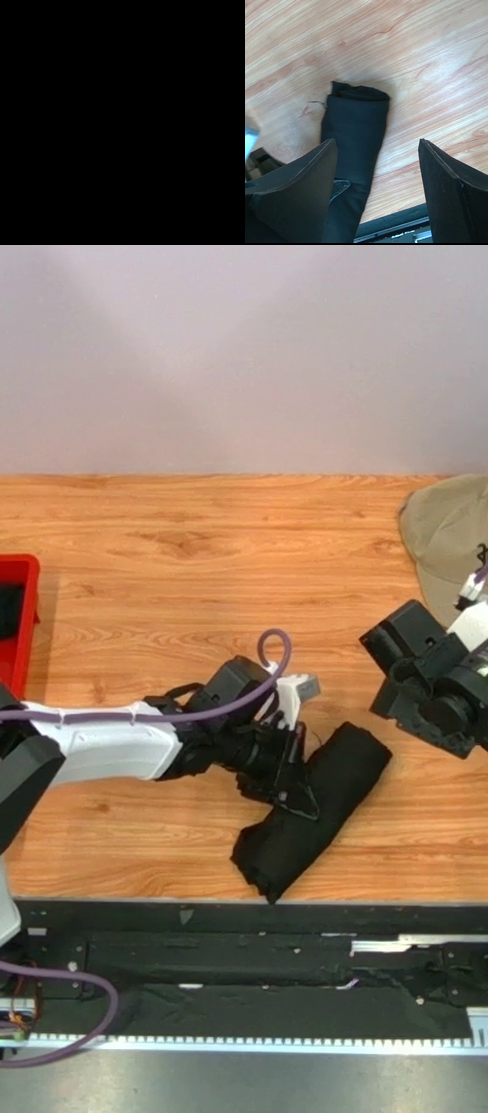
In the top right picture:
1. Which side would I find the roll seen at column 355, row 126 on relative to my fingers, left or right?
Left, no doubt.
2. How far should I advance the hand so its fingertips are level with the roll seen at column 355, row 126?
8.3 cm in the pointing direction.
